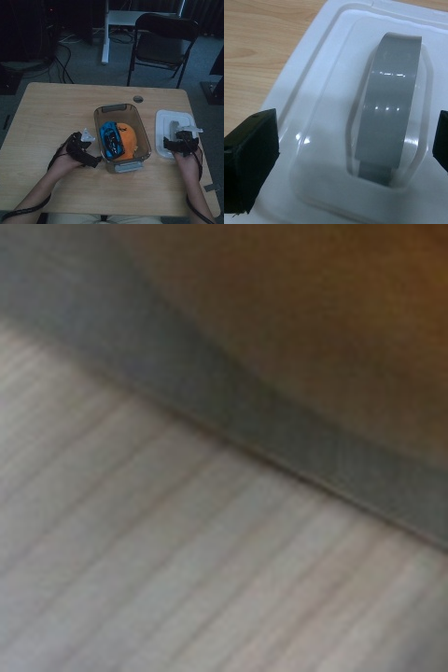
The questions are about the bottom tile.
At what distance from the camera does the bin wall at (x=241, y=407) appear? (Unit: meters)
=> 0.141 m
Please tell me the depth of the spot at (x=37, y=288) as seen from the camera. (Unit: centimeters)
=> 14.6 cm
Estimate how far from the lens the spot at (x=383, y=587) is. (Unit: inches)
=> 5.4 in
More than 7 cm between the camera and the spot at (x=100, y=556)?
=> yes
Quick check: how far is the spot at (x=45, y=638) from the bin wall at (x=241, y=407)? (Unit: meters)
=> 0.049 m
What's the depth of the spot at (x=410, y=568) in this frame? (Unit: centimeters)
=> 13.9 cm
